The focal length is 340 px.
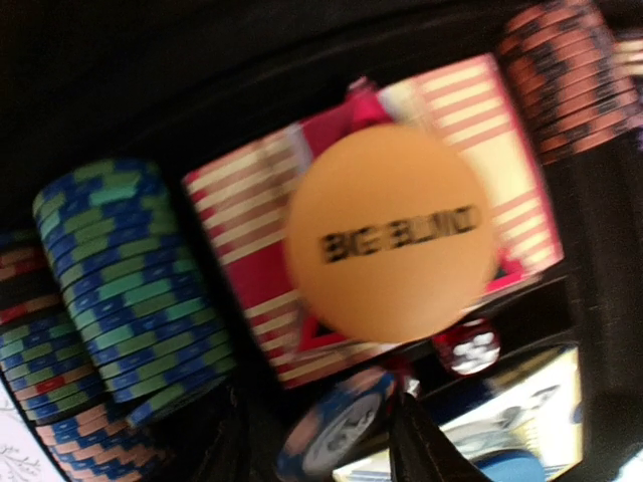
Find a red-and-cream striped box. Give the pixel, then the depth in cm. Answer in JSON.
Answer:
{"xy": [241, 201], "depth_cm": 8.3}

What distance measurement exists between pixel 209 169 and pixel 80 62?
0.044m

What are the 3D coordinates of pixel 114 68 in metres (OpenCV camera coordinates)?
(-0.048, -0.040, 0.064)

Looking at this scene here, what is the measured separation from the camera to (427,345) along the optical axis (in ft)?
0.320

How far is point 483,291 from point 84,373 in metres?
0.112

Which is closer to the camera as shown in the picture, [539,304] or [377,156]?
[377,156]

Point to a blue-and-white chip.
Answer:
[337, 427]

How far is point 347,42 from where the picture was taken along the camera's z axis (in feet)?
0.224

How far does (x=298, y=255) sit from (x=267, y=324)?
0.026m

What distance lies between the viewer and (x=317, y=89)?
77 millimetres

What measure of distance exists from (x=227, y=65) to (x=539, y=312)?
4.53 inches

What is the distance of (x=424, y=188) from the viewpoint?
2.73 inches

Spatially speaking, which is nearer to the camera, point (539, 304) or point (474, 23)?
point (474, 23)

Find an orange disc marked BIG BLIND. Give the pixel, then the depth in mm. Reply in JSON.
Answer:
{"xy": [392, 233], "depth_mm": 70}

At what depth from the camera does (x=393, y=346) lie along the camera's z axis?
90 mm

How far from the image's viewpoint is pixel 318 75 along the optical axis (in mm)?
73

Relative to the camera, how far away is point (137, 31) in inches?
2.44

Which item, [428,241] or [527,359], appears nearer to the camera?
[428,241]

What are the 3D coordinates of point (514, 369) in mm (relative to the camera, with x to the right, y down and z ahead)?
(65, 44, 94)

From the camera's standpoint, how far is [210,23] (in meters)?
0.065

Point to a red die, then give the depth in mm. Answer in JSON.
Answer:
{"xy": [468, 346], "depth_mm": 92}
